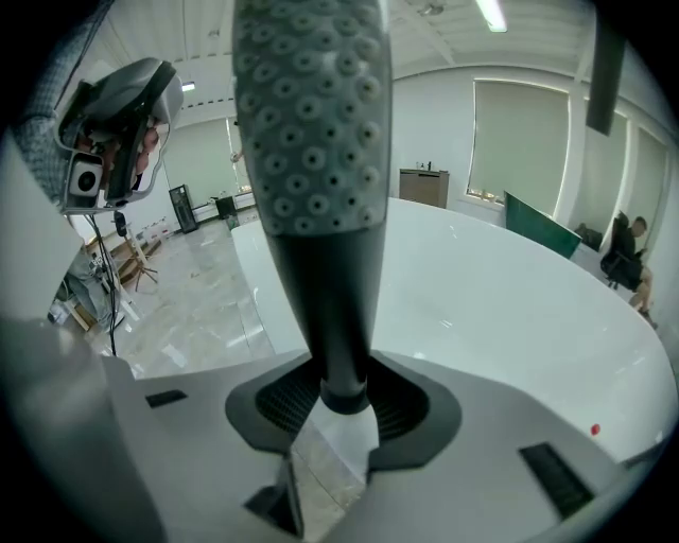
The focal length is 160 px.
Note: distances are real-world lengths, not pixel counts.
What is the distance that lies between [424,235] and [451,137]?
329.7 cm

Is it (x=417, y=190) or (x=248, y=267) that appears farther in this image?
(x=417, y=190)

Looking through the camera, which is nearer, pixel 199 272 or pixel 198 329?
pixel 198 329

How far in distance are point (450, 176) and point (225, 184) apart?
17.698ft

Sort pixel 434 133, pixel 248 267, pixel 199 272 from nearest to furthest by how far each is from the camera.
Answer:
pixel 248 267 → pixel 199 272 → pixel 434 133

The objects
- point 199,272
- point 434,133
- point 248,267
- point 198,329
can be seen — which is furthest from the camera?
point 434,133

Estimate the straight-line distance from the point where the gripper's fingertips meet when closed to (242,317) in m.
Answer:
1.270

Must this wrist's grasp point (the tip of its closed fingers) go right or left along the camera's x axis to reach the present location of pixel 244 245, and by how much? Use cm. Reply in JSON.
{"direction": "left", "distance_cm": 26.7}

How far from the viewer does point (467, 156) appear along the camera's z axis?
2.091 meters

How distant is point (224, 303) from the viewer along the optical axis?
3.808 ft

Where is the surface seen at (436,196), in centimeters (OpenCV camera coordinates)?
(165.1, -128.7, 241.9)

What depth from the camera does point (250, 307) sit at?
1.140 metres

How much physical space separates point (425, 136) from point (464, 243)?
345.9 cm

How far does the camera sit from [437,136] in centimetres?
227.6

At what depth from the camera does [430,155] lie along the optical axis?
8.422 ft

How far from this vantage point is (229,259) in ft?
5.699

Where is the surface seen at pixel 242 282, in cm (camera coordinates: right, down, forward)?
(-93.6, 11.6, 136.2)

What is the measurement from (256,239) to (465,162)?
11.774ft

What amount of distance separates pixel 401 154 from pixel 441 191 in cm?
136.7

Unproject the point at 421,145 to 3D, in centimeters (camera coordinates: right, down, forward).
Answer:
(162.7, -254.7, 258.5)

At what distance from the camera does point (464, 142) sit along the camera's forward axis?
200.5 cm

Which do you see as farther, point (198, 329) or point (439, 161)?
point (439, 161)

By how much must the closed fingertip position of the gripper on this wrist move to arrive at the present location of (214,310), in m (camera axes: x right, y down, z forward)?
(-1.071, 0.286, 1.023)

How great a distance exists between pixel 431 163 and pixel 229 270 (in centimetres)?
386.6

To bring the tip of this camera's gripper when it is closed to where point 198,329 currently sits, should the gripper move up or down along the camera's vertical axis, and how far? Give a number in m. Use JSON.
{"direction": "down", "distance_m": 0.418}

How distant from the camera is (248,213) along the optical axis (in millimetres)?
3470

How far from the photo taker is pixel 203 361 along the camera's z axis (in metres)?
0.784
